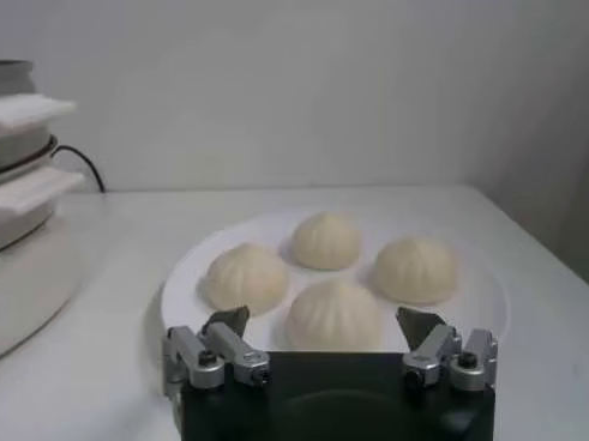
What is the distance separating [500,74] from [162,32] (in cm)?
49.1

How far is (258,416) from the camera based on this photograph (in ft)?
0.410

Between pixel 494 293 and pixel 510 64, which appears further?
pixel 510 64

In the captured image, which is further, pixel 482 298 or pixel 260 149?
pixel 260 149

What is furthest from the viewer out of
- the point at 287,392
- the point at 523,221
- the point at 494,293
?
the point at 523,221

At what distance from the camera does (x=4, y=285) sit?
31.3cm

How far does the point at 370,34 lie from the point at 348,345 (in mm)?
442

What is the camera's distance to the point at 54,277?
0.370 meters

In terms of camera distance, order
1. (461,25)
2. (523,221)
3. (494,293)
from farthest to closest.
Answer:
(523,221) > (461,25) > (494,293)

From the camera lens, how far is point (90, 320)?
0.386 m

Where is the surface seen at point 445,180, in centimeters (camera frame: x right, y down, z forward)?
(24.6, -6.5, 63.2)

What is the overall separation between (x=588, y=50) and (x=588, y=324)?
412 millimetres

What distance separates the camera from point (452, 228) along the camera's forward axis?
52.8 centimetres

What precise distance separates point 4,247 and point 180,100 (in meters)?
0.351

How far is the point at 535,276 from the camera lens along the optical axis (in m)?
0.432

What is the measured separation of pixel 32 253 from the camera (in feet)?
1.125

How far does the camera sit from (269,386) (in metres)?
0.140

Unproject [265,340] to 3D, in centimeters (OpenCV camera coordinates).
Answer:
(-2.4, 10.2, 33.3)

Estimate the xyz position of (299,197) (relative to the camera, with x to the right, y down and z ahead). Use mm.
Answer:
(8, -37, 628)

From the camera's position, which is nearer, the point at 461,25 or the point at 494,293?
the point at 494,293

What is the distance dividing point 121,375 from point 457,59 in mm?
569

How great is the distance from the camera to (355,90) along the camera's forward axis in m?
0.580

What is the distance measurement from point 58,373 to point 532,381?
1.258ft
